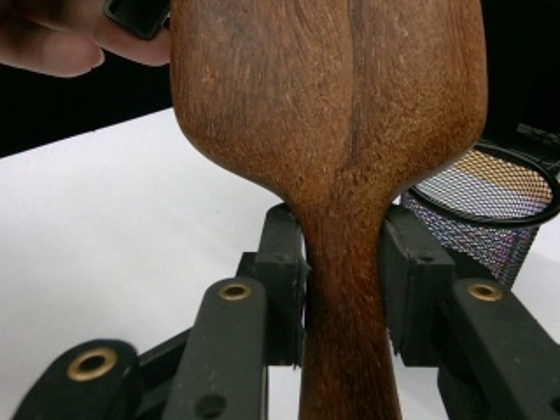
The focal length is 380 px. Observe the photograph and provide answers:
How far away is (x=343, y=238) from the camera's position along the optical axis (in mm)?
80

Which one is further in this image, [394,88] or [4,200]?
[4,200]

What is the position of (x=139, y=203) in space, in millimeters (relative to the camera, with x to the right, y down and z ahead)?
(-132, -6, 368)

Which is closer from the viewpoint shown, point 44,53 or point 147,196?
point 44,53

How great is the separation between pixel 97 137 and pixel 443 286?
19.71 inches

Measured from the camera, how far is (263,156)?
0.265ft

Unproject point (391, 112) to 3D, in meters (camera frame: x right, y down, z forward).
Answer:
(0.023, -0.020, 0.078)

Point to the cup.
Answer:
(483, 214)

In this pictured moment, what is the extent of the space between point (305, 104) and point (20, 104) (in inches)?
30.26

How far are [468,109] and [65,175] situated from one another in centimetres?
42.7

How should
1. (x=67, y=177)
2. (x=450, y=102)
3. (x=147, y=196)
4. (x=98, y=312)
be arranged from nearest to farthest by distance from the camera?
(x=450, y=102)
(x=98, y=312)
(x=147, y=196)
(x=67, y=177)

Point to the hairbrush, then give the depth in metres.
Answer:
[326,105], 0.080 metres

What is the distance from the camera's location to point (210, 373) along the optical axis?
0.049 meters

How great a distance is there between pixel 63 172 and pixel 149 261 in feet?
0.617

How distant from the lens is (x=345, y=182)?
0.080m

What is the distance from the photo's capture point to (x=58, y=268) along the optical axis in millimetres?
302

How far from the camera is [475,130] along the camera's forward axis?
7.9 cm

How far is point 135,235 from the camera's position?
1.085 feet

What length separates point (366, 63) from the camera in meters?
0.078
